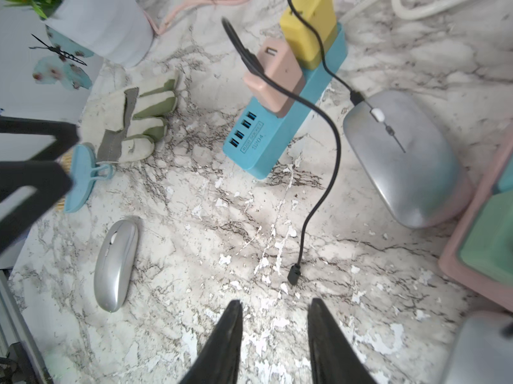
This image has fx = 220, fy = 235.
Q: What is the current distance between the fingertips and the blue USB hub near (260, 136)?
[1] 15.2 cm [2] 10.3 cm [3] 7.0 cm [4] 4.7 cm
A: [1] 15.2 cm
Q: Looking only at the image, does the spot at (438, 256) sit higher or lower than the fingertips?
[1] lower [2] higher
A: [2] higher
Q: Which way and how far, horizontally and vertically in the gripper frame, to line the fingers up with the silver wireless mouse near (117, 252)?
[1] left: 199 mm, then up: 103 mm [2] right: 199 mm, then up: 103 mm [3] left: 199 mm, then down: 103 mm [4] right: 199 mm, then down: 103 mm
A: [3] left: 199 mm, then down: 103 mm
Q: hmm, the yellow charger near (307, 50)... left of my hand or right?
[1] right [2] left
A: [1] right
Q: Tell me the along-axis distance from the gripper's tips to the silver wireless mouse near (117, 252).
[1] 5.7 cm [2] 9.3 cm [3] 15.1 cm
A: [3] 15.1 cm
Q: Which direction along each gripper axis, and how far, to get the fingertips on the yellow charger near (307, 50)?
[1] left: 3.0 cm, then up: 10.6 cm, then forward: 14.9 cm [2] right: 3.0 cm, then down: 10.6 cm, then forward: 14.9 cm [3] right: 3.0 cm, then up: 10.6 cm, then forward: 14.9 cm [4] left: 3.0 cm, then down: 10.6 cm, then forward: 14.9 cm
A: [3] right: 3.0 cm, then up: 10.6 cm, then forward: 14.9 cm
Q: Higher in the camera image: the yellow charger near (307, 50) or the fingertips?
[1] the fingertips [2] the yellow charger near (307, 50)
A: [2] the yellow charger near (307, 50)
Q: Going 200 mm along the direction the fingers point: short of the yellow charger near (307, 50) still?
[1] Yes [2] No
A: [2] No
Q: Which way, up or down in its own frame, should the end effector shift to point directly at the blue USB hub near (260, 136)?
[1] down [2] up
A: [2] up
